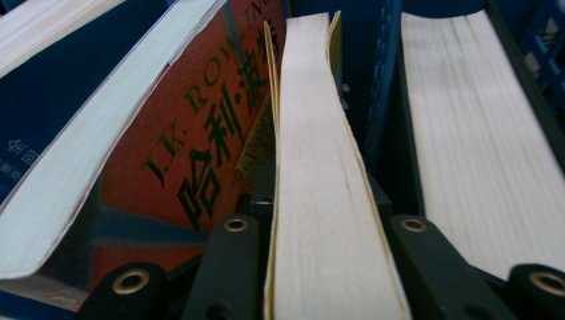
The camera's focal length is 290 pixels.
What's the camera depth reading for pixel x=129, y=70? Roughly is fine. 0.08m
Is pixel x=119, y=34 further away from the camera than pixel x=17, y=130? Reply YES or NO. YES
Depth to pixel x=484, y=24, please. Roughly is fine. 0.13m
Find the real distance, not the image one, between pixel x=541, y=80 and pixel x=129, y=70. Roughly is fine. 0.19m
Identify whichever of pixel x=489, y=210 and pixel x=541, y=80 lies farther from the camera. pixel x=541, y=80
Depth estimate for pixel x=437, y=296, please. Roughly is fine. 0.05m
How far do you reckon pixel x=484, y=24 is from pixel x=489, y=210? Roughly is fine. 0.10m
